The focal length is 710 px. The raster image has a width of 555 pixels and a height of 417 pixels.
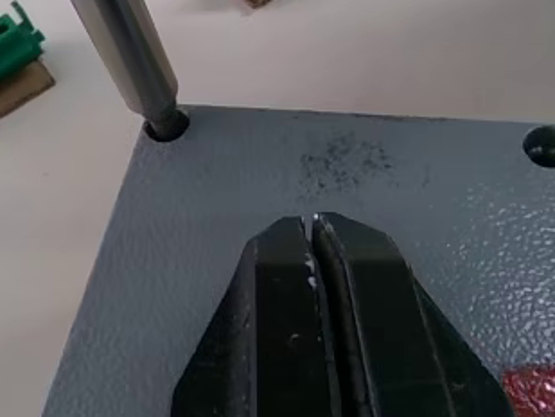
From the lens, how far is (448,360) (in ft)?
0.252

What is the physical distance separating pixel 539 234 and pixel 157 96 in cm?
6.1

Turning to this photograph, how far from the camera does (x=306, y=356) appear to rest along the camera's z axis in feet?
0.233

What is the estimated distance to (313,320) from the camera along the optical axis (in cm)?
7.8

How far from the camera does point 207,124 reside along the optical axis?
0.121 metres

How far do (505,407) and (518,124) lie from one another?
5.5cm

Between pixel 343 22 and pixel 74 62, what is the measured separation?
8.3 cm

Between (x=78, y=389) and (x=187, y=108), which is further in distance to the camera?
(x=187, y=108)

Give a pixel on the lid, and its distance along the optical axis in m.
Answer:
[205,220], 0.110 m

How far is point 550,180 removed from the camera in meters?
0.107

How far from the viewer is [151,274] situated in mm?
106

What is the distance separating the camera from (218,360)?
0.075 m

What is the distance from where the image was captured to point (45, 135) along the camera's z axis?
7.94 inches

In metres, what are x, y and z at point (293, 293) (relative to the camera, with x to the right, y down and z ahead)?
(0.002, 0.010, 0.083)

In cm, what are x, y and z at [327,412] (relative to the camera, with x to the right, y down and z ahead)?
(0.4, 1.8, 6.5)

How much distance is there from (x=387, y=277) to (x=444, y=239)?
2.0cm
